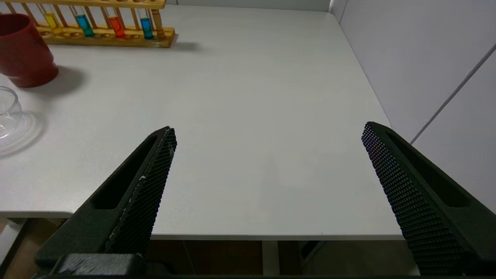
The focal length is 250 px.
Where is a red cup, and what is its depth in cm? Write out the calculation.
Position in the image: (28, 67)
Edges: (29, 17), (29, 86)
Size in pixels = 86 - 17 = 69 px
Physical size: about 10.7 cm
Depth = focal length * physical size / size in pixels = 250 * 10.7 / 69 = 38.8 cm
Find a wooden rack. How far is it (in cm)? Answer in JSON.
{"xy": [71, 37], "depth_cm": 49.8}
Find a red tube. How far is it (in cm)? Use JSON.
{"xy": [116, 24], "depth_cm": 49.0}
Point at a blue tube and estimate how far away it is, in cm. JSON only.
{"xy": [145, 20], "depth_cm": 48.8}
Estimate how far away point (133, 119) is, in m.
0.382
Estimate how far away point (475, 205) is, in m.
0.078
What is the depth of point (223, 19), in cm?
61.7
